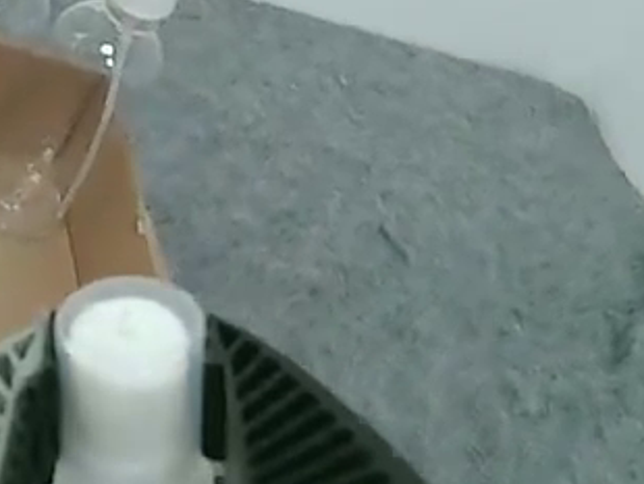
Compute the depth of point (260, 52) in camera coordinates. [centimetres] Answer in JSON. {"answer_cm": 56.1}
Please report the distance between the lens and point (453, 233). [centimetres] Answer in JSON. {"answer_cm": 55.5}
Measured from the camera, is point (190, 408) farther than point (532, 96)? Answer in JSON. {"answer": false}
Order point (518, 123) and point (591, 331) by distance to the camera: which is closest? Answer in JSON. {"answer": "point (591, 331)"}
